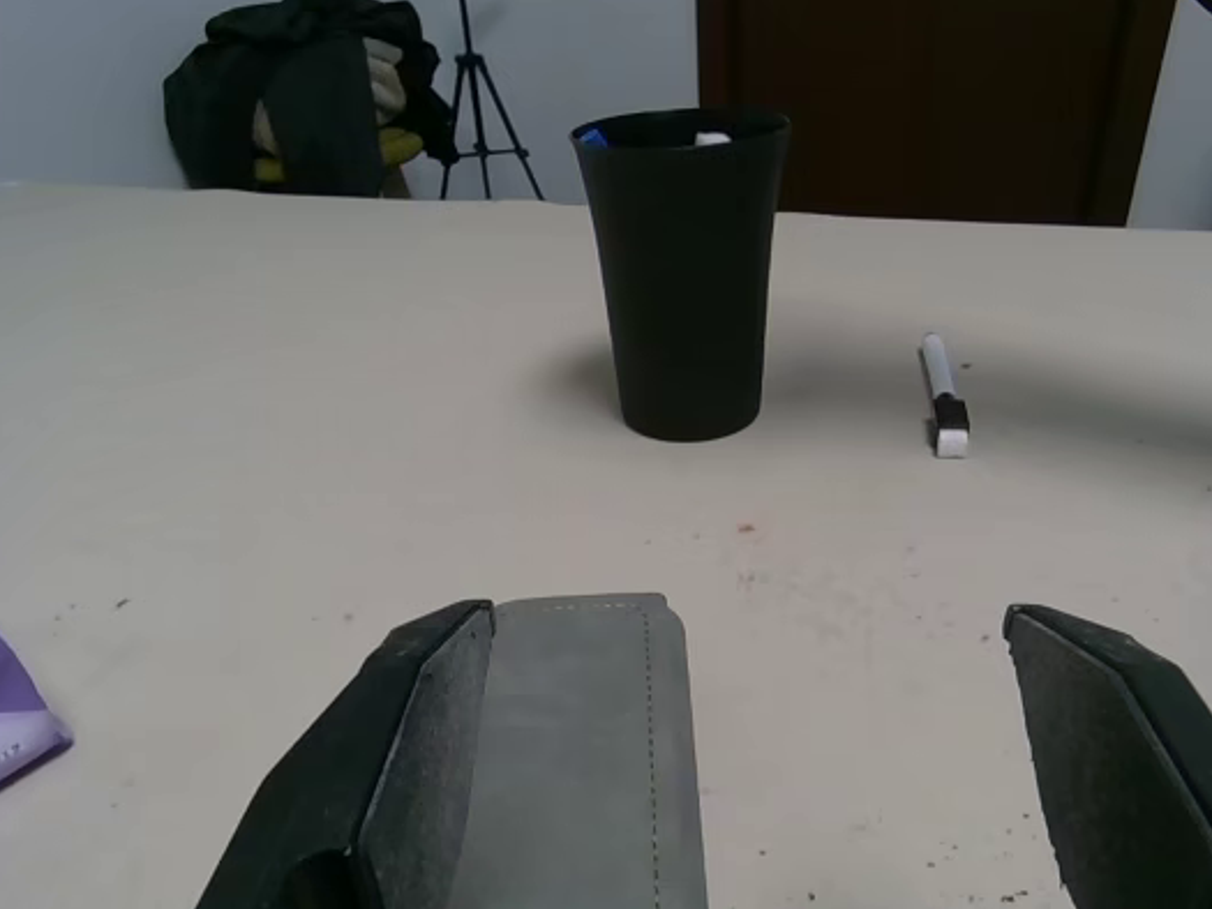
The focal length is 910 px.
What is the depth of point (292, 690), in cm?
25.9
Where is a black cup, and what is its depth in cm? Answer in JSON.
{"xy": [679, 211], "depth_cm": 31.1}
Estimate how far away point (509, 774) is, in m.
0.19
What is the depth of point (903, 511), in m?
0.32
